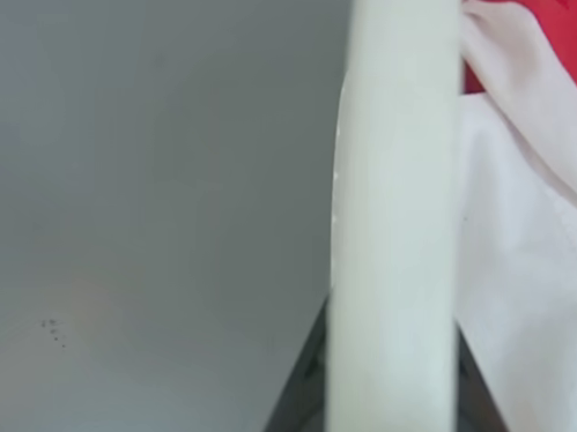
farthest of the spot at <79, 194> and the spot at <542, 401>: The spot at <79, 194>
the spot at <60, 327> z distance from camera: 20 centimeters
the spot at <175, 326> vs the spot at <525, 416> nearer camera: The spot at <525, 416>
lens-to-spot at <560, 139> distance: 13 centimeters
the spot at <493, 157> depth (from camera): 13 centimeters
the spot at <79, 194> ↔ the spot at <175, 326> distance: 5 centimeters
